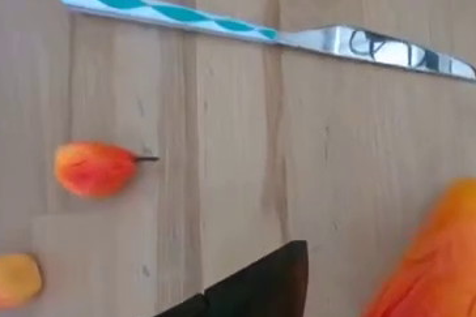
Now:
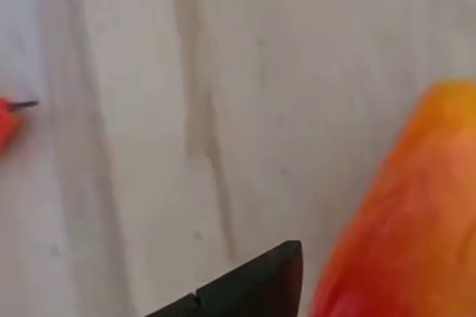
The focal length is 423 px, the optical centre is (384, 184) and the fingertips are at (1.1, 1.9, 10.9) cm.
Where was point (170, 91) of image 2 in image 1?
[254, 159]
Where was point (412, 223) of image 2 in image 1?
[437, 282]
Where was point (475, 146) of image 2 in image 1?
out of view
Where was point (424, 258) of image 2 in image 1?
[444, 307]
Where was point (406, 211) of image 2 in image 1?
[433, 274]
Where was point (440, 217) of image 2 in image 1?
[457, 279]
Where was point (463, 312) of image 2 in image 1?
out of view
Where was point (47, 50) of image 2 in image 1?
[166, 119]
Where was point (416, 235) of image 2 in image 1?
[440, 290]
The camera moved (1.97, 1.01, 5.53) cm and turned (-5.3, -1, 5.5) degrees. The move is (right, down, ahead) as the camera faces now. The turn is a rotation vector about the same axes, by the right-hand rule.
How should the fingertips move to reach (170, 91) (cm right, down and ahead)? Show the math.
Match in image 1: (254, 159)
Lens distortion: small
Corrected for the turn = (254, 159) rotated by (5.3, 1, -5.5) degrees = (257, 132)
Disparity in x = 257 - 170 = 87 px
Pixels from centre = 257 - 384 = -127 px
Depth = (focal length * move right - pixels from centre * move ahead) / disparity = (423 * 1.97 - (-127) * 5.53) / 87 = (833.31 - (-702.31)) / 87 = 1535.62 / 87 = 17.7 cm
Right of the camera = (x - centre x) * depth / focal length = (170 - 384) * 17.7 / 423 = -9.0 cm
Down from the camera = (y - centre y) * depth / focal length = (91 - 184) * 17.7 / 423 = -3.9 cm
From the fingertips = (right, down, depth) - fingertips = (-9.0, -3.9, 17.7) - (1.1, 1.9, 10.9) = (-10.1, -5.8, 6.8) cm
If I closed now, would that point be between the fingertips? no
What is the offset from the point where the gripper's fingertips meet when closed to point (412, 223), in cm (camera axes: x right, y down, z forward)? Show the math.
Match in image 1: (437, 282)
Lens distortion: small
Corrected for the turn = (437, 282) rotated by (5.3, 1, -5.5) degrees = (451, 236)
Disparity in x = 451 - 412 = 39 px
Pixels from centre = 451 - 384 = 67 px
Depth = (focal length * move right - pixels from centre * move ahead) / disparity = (423 * 1.97 - 67 * 5.53) / 39 = (833.31 - 370.51) / 39 = 462.8 / 39 = 11.9 cm
Right of the camera = (x - centre x) * depth / focal length = (412 - 384) * 11.9 / 423 = 0.8 cm
Down from the camera = (y - centre y) * depth / focal length = (223 - 184) * 11.9 / 423 = 1.1 cm
From the fingertips = (right, down, depth) - fingertips = (0.8, 1.1, 11.9) - (1.1, 1.9, 10.9) = (-0.3, -0.8, 1.0) cm
If I closed now, would that point be between the fingertips? maybe
